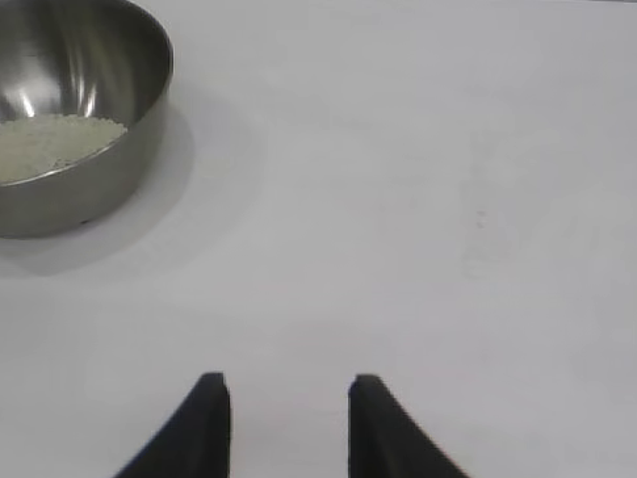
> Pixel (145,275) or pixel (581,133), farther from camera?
pixel (581,133)
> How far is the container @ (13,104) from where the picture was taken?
0.394 m
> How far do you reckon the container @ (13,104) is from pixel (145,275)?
0.152 m
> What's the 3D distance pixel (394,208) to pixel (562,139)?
0.114 m
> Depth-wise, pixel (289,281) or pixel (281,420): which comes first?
pixel (281,420)
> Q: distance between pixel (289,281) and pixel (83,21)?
0.203 m
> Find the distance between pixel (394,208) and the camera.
0.357 m
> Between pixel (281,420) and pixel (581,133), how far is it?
0.247 m
